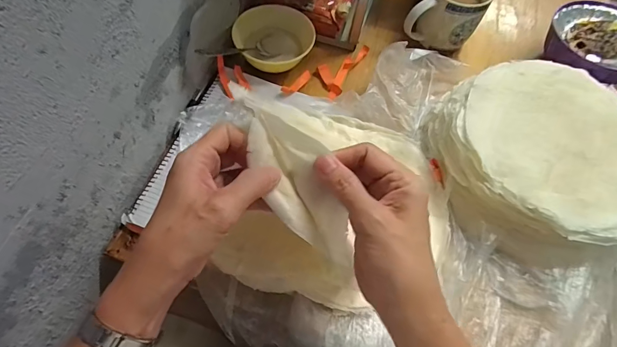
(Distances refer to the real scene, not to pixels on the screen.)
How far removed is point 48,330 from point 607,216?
56.6cm

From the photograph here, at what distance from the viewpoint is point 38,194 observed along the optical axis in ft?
0.925

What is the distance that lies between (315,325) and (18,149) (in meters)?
0.299

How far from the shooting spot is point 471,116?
1.440 feet

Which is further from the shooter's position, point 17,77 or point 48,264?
point 48,264

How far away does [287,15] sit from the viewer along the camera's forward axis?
20.71 inches

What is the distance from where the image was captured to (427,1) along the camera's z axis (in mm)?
520

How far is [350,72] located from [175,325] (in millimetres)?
410

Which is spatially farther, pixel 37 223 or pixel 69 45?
pixel 37 223

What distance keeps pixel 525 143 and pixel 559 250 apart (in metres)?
0.119

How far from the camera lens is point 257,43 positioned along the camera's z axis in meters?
0.545

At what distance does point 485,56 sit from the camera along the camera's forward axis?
590 millimetres

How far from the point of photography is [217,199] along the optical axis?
262 millimetres

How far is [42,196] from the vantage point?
0.287 meters

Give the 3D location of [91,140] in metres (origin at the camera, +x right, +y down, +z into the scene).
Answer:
(-0.197, -0.030, 0.324)

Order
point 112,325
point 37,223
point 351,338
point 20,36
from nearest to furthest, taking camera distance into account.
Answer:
point 20,36
point 112,325
point 37,223
point 351,338

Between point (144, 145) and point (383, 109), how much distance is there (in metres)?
0.299

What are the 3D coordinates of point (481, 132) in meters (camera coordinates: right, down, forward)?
(0.194, -0.047, 0.431)

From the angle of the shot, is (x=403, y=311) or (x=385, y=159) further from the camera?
(x=385, y=159)

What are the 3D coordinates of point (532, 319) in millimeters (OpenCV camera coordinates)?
(227, 149, 401)

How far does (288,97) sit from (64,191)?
0.289 metres

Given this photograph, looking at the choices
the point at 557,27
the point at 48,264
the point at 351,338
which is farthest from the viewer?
the point at 557,27

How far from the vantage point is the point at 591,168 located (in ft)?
1.369
